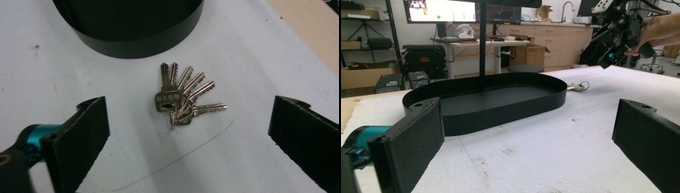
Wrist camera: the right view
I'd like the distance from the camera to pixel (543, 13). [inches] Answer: 119.6 in
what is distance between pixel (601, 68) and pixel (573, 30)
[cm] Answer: 294.6 cm
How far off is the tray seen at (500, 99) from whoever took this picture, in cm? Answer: 34.3 cm
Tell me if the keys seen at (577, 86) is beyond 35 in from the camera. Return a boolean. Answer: false
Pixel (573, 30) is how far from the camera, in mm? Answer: 3241 mm
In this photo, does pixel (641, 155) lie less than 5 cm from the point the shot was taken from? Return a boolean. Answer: false
